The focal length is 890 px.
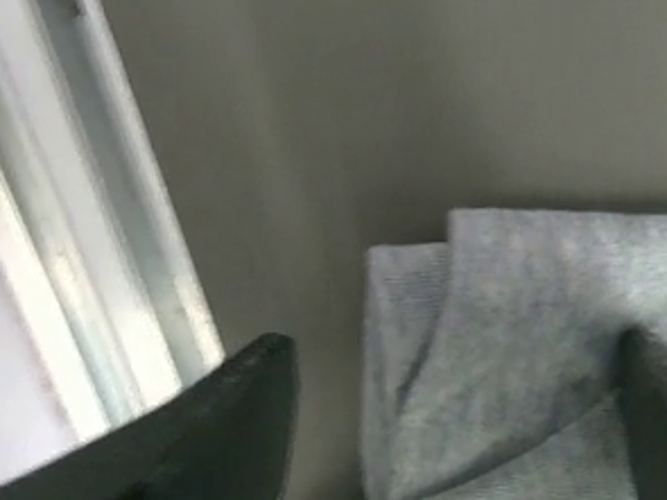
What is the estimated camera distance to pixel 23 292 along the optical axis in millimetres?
220

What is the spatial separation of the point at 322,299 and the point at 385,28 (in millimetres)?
48

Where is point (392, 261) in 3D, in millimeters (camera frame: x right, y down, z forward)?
(10, 2, 146)

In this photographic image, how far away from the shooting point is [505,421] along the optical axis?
0.151 m

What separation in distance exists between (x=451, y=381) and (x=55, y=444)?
0.126m

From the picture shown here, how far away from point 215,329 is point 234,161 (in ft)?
0.106

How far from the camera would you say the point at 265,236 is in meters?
0.153

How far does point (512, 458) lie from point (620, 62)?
68 mm

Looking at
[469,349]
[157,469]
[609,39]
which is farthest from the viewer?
[469,349]

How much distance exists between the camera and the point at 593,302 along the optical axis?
137 millimetres

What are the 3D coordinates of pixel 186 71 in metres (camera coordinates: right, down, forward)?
(-0.023, -0.028, 0.144)

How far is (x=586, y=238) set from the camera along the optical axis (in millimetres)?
134

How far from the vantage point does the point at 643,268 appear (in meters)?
0.132

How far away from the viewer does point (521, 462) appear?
0.148 m

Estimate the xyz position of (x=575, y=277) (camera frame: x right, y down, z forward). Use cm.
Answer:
(3.8, 0.4, 13.6)

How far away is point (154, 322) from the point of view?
7.27 inches

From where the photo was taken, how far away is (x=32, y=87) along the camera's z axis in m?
0.169

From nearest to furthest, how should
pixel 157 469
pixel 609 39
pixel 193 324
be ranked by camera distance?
pixel 157 469
pixel 609 39
pixel 193 324

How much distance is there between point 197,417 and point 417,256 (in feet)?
0.166

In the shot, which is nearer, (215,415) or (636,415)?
(215,415)

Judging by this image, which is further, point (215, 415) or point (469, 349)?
point (469, 349)

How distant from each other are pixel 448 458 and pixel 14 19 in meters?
0.109

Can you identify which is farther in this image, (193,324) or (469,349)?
(193,324)
